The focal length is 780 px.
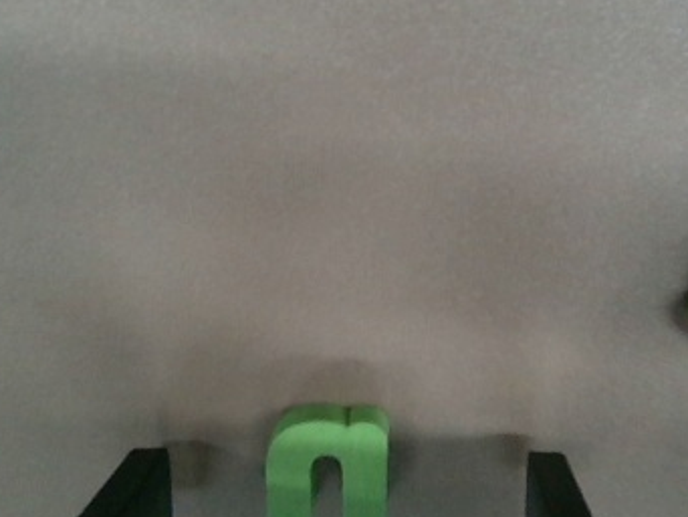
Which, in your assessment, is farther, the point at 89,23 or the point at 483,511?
the point at 483,511

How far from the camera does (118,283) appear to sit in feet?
0.497

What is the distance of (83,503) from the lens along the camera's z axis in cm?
16.4

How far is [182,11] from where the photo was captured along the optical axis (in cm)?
13.8

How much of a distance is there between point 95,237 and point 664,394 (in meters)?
0.114

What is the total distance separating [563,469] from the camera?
0.480ft

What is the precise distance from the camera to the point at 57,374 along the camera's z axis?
0.157m

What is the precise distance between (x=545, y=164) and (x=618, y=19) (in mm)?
29

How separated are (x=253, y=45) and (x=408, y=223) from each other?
1.69 inches

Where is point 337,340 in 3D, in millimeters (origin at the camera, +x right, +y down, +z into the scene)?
(-1, 16, 153)

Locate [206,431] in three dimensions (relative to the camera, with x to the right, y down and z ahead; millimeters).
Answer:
(-27, 34, 159)

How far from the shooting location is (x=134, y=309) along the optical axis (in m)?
0.153

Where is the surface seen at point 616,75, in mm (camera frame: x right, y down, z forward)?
(50, -33, 137)

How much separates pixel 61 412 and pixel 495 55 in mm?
108

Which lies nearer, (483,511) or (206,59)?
(206,59)

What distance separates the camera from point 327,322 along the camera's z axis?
15.2cm

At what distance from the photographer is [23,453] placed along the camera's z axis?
161 millimetres

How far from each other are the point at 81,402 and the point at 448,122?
3.53 inches

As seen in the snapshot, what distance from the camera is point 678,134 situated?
140 millimetres
